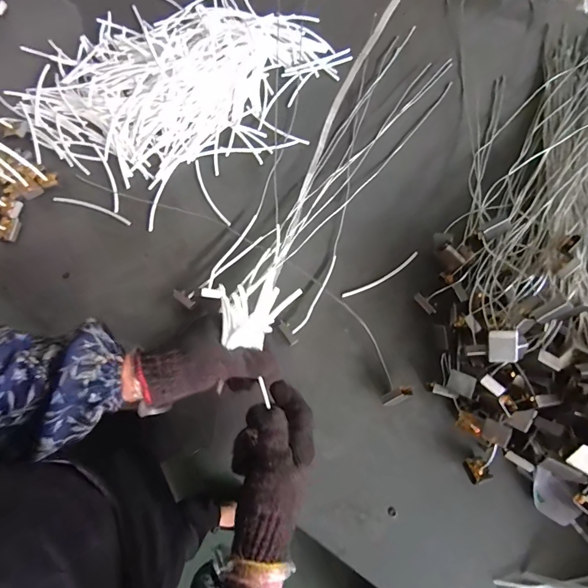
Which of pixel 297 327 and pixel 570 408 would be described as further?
pixel 297 327

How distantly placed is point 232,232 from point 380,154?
26.5 centimetres

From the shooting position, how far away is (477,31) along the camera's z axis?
2.097 feet

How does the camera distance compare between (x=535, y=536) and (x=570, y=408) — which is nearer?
(x=570, y=408)

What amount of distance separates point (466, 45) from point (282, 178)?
427 mm

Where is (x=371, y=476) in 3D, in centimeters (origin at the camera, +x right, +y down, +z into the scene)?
(9.4, 22.3, 43.8)

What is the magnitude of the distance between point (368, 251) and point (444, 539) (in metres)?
0.372

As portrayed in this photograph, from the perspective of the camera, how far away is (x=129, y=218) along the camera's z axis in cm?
54.6

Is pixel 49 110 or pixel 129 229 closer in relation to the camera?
pixel 129 229

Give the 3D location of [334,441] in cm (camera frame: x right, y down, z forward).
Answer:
(5.1, 18.6, 45.0)

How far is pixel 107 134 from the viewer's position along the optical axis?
1.890 feet

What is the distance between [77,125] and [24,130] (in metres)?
0.079

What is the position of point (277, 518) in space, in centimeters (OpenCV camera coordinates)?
(-1.5, 19.7, 31.5)

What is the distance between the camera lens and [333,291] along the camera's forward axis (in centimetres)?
50.1

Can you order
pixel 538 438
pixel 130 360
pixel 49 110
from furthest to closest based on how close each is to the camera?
pixel 49 110 > pixel 538 438 > pixel 130 360

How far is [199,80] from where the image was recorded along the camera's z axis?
1.888ft

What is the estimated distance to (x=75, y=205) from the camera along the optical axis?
557 millimetres

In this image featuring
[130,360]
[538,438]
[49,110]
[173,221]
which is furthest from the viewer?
[49,110]

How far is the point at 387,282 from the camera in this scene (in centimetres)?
51.0

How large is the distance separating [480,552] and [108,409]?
43.9 centimetres

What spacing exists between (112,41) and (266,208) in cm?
43.4

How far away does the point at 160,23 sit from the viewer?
2.106 feet

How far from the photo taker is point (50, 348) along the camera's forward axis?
31.4 centimetres
